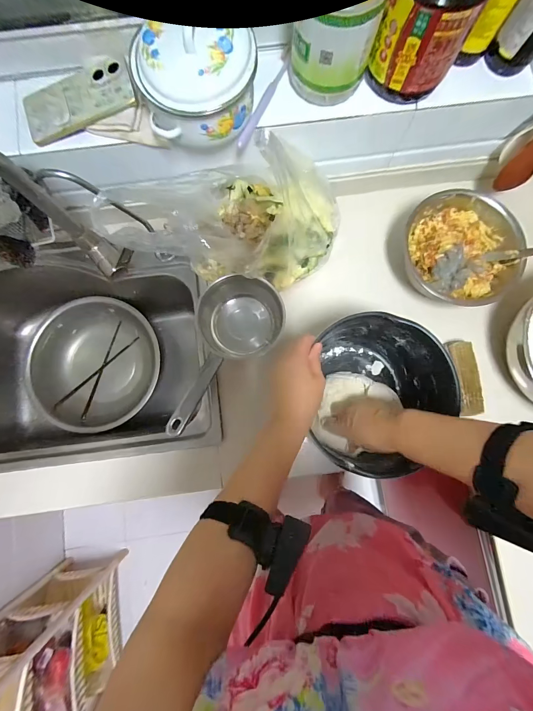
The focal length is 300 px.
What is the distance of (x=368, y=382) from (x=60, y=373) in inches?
27.80

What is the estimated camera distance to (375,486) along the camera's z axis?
131.7 centimetres

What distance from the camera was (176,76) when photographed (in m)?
0.379

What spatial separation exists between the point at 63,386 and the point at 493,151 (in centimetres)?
106.0

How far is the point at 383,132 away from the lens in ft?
2.168

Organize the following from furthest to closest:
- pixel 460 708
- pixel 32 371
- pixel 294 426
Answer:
pixel 32 371 > pixel 294 426 > pixel 460 708

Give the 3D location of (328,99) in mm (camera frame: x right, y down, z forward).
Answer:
(95, -394, 468)

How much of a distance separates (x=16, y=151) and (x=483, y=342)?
873 mm

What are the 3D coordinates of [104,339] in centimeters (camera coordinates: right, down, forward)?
(-40.7, -4.0, 76.5)

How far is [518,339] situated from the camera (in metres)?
0.534

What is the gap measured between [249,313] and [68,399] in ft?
1.601

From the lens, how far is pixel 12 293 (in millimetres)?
733

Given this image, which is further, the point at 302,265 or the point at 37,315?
the point at 37,315

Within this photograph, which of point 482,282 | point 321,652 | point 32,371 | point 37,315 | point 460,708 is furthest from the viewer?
point 37,315

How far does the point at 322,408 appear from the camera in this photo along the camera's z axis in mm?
526

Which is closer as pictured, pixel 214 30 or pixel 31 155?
pixel 214 30

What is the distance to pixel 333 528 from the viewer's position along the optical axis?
0.479 meters

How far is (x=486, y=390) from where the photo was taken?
0.607 metres

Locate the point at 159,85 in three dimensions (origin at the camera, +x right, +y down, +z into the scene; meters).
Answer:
(-0.136, -0.343, 0.387)

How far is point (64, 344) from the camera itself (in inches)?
29.46

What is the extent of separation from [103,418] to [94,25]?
2.354ft

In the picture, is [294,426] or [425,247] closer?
[294,426]

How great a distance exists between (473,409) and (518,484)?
0.324m
